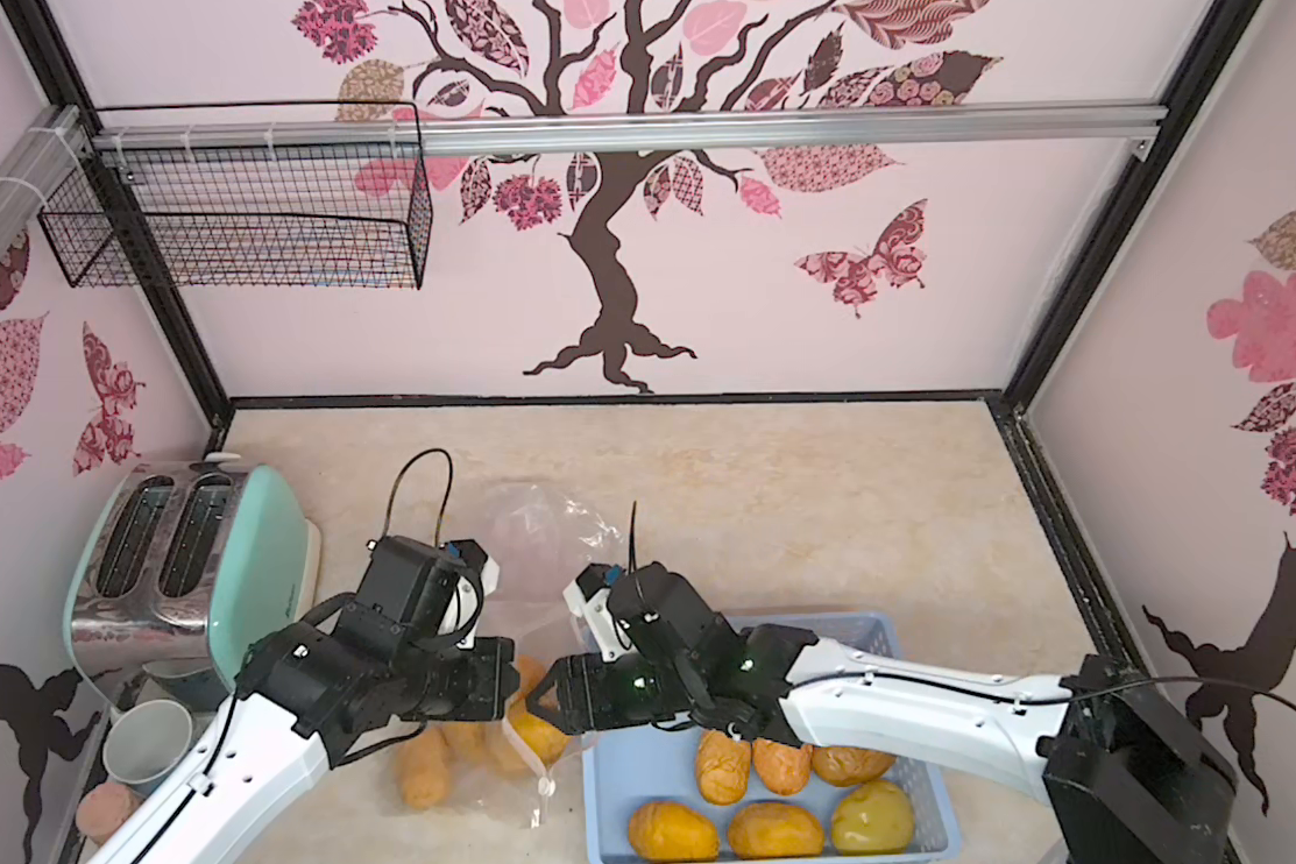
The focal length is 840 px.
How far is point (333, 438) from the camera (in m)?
1.201
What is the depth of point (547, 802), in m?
0.749
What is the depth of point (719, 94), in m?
0.937
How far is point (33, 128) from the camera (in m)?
0.855
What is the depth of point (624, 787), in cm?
87.3
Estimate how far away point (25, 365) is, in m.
0.854
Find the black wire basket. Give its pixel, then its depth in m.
(334, 216), 0.802 m
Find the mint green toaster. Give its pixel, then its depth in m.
(179, 558), 0.850 m
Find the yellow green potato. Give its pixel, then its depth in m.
(876, 812), 0.822 m
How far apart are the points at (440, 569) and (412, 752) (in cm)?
34.5
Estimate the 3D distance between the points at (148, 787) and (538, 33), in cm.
84.0
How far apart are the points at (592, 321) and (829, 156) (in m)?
0.373
